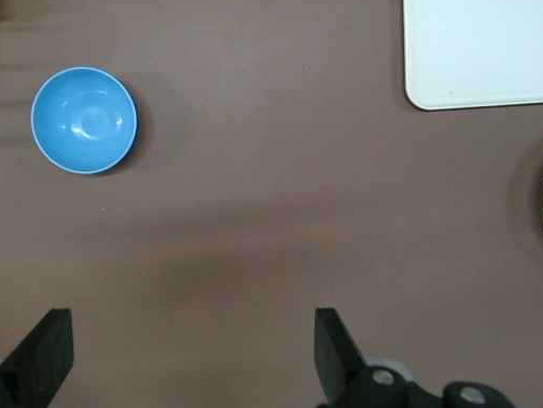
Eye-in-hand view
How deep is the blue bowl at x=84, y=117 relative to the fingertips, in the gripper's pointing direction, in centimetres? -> 39.7
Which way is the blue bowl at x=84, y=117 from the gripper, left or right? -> left
